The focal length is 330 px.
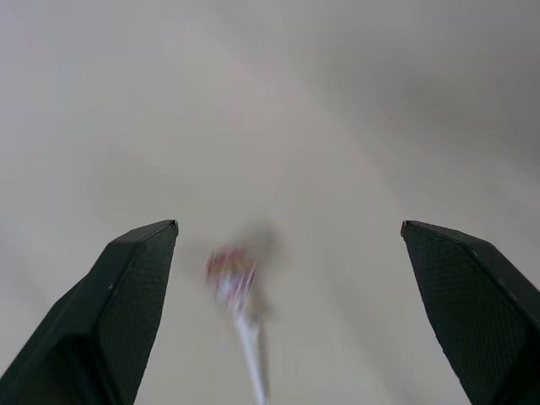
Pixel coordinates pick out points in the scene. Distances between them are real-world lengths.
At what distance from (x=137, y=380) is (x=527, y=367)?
0.076m

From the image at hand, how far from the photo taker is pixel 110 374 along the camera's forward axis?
2.41 inches

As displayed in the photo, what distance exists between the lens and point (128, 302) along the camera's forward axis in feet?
0.222

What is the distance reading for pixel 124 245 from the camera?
0.073m

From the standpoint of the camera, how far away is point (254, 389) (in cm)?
19.6

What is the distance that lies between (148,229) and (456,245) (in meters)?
0.075

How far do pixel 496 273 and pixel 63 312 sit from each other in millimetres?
83

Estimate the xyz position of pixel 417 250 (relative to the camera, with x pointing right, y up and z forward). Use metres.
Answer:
(0.043, -0.013, 0.096)

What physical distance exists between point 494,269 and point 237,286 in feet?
0.505

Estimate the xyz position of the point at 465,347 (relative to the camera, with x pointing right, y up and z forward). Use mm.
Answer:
(43, -31, 72)

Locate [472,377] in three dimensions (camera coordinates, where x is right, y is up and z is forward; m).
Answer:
(0.043, -0.037, 0.070)

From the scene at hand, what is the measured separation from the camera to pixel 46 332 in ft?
0.189

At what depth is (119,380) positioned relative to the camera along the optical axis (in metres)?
0.064

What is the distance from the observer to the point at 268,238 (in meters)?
0.200

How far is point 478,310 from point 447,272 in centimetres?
1.2

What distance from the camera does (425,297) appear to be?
3.57 inches

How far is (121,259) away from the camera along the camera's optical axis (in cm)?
6.9
